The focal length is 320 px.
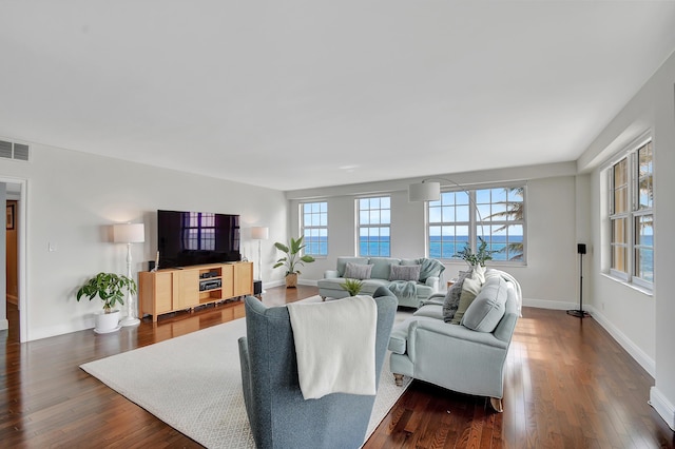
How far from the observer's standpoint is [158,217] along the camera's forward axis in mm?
5012

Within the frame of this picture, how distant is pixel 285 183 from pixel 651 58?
5864 mm

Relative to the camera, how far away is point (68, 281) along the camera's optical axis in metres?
4.16

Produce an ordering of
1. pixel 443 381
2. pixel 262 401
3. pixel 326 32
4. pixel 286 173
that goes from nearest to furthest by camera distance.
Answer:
pixel 262 401 < pixel 326 32 < pixel 443 381 < pixel 286 173

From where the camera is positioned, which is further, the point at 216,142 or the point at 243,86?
the point at 216,142

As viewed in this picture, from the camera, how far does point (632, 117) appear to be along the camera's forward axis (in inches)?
108

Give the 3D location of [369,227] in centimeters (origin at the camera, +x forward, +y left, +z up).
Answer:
(726, -74, -6)

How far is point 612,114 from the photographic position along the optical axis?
305 cm

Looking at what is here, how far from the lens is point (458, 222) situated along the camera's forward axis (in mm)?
6164

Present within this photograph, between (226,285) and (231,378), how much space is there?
3.27 metres

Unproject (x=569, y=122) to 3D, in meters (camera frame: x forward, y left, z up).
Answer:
(3.26, -2.39, 1.05)

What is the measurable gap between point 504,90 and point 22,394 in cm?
452

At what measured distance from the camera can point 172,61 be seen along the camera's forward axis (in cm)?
206

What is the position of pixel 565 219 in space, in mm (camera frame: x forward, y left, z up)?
(5215, -3769, 78)

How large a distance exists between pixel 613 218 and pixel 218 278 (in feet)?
20.2

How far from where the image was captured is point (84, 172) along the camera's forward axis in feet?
14.2

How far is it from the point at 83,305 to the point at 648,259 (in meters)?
6.74

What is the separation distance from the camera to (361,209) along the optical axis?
7418 millimetres

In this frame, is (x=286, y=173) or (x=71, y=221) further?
(x=286, y=173)

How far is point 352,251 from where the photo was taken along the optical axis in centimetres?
741

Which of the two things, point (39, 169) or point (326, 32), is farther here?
point (39, 169)

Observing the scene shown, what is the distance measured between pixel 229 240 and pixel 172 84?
13.6ft

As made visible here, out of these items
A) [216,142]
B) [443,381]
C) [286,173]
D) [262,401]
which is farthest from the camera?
[286,173]
